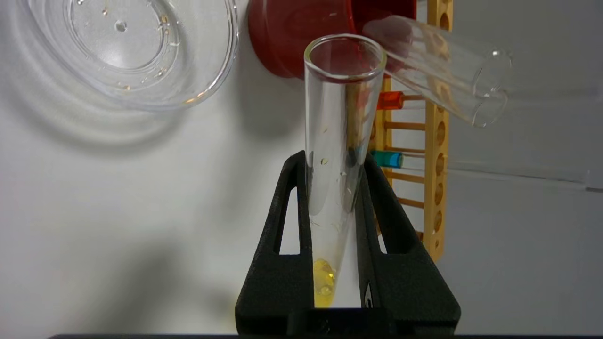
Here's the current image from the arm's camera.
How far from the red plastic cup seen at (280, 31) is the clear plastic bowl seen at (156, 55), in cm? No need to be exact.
7 cm
